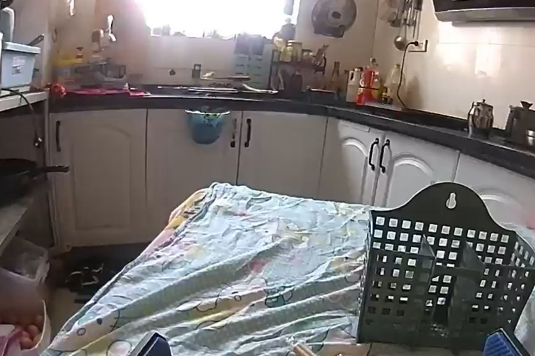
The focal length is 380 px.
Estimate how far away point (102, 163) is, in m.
1.348
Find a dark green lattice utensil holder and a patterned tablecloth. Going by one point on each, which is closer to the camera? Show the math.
Dark green lattice utensil holder: pixel (446, 274), depth: about 34.7 cm
Patterned tablecloth: pixel (223, 311), depth: about 40.2 cm
Depths: 34.7 < 40.2
Answer: dark green lattice utensil holder
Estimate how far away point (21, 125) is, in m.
1.120
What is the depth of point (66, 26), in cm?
140.6
